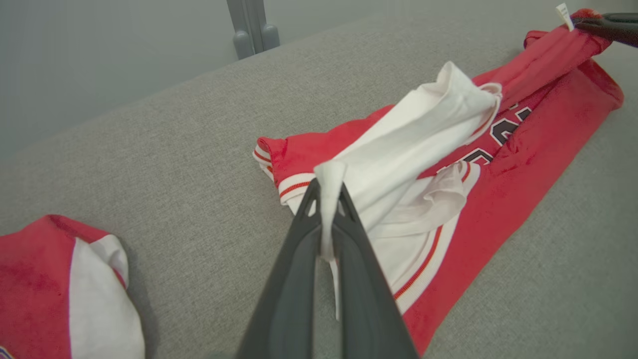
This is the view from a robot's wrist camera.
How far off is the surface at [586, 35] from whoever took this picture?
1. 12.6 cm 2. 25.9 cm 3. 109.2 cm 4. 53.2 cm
2
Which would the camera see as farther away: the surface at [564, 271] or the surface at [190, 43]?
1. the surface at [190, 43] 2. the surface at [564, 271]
1
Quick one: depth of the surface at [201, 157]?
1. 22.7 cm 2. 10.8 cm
1
